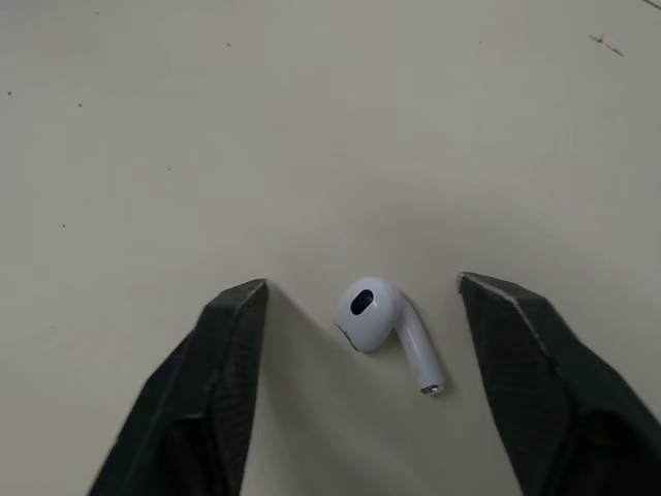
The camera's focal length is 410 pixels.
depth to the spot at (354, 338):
9.8 centimeters
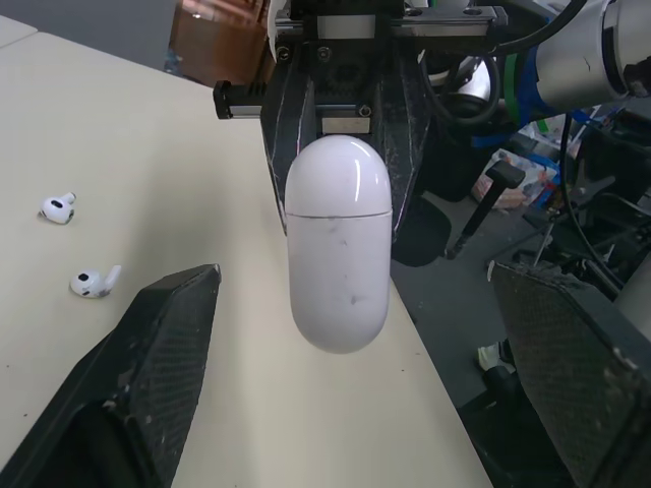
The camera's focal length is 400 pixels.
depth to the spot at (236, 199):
36.7 centimeters
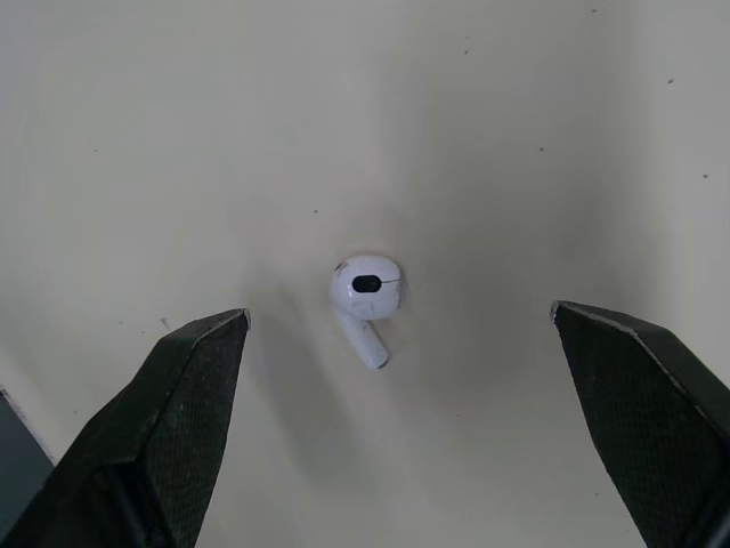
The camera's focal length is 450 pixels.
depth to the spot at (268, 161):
10.1 centimeters
